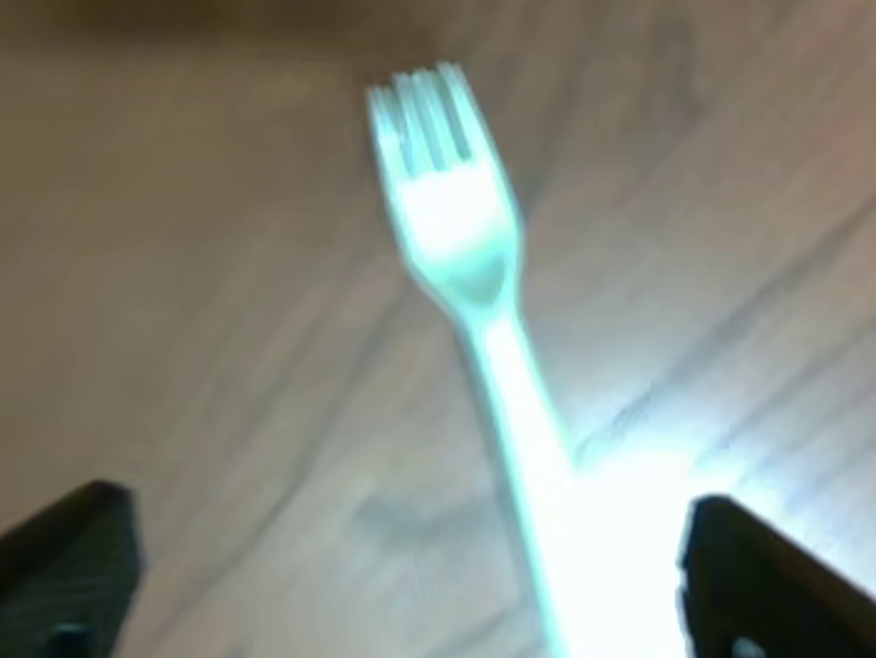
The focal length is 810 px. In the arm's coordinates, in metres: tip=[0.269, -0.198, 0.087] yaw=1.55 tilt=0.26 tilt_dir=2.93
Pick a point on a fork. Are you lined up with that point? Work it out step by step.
Fork: pixel (447, 189)
Going straight down, the gripper lands at: (384, 329)
Error right in the image ≈ 0.014 m
Error up in the image ≈ 0.034 m
Image right, in the arm's axes = (cos(yaw), sin(yaw)) = (cos(1.55), sin(1.55)) = (0.021, 1.000)
Image up, in the arm's axes = (-sin(yaw), cos(yaw)) = (-1.000, 0.021)
Move = error right × image right + error up × image up = 0.014 × (0.021, 1.000) + 0.034 × (-1.000, 0.021) = (-0.034, 0.015) m
New position = tip + move = (0.269, -0.198) + (-0.034, 0.015) = (0.235, -0.183) m
Length of the move = √((-0.034)² + 0.015²) = 0.037 m
Lined up (within 0.02 m)? 0.037 ≥ 0.02, so no
